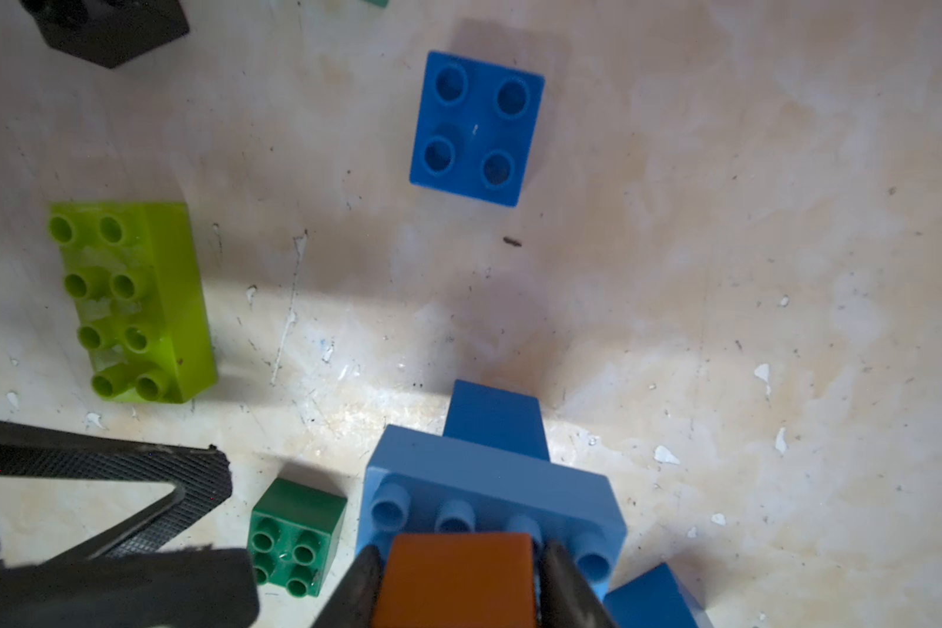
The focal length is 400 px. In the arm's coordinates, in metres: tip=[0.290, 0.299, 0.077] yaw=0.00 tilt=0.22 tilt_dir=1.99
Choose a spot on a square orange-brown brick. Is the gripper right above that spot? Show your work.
Square orange-brown brick: at (454, 625)
Where the gripper would land: (461, 564)
Error right in the picture ~ 0.001 m
Error up in the picture ~ 0.007 m (measured in the arm's xy plane; from this camera angle, the point appears below the landing spot)
Picture right, in the arm's axes = (cos(yaw), sin(yaw)) = (cos(0.00), sin(0.00)) = (1.000, 0.000)
Picture up, in the arm's axes = (-sin(yaw), cos(yaw)) = (0.000, 1.000)
Move = error right * picture right + error up * picture up = 0.001 * (1.000, 0.000) + 0.007 * (0.000, 1.000) = (0.001, 0.007) m
Target = tip + move = (0.290, 0.299) + (0.001, 0.007) = (0.291, 0.306) m
Length of the move = sqrt(0.001**2 + 0.007**2) = 0.007 m
Lined up (within 0.02 m)? 0.007 < 0.02, so yes
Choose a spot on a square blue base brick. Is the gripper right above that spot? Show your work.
Square blue base brick: at (481, 101)
Where the gripper would land: (461, 564)
Error right in the picture ~ 0.001 m
Error up in the picture ~ 0.104 m
Picture right, in the arm's axes = (cos(yaw), sin(yaw)) = (cos(0.00), sin(0.00)) = (1.000, 0.000)
Picture up, in the arm's axes = (-sin(yaw), cos(yaw)) = (0.000, 1.000)
Move = error right * picture right + error up * picture up = 0.001 * (1.000, 0.000) + 0.104 * (0.000, 1.000) = (0.001, 0.104) m
Target = tip + move = (0.290, 0.299) + (0.001, 0.104) = (0.291, 0.403) m
Length of the move = sqrt(0.001**2 + 0.104**2) = 0.104 m
Lined up (within 0.02 m)? 0.104 >= 0.02, so no
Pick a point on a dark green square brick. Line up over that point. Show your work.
Dark green square brick: at (297, 515)
Where the gripper would land: (461, 564)
Error right in the picture ~ -0.068 m
Error up in the picture ~ -0.028 m (measured in the arm's xy plane; from this camera angle, the point appears above the landing spot)
Picture right, in the arm's axes = (cos(yaw), sin(yaw)) = (cos(0.00), sin(0.00)) = (1.000, 0.000)
Picture up, in the arm's axes = (-sin(yaw), cos(yaw)) = (0.000, 1.000)
Move = error right * picture right + error up * picture up = -0.068 * (1.000, 0.000) + (-0.028) * (0.000, 1.000) = (-0.068, -0.028) m
Target = tip + move = (0.290, 0.299) + (-0.068, -0.028) = (0.222, 0.271) m
Length of the move = sqrt((-0.068)**2 + (-0.028)**2) = 0.074 m
Lined up before the move (within 0.02 m)? 0.074 >= 0.02, so no
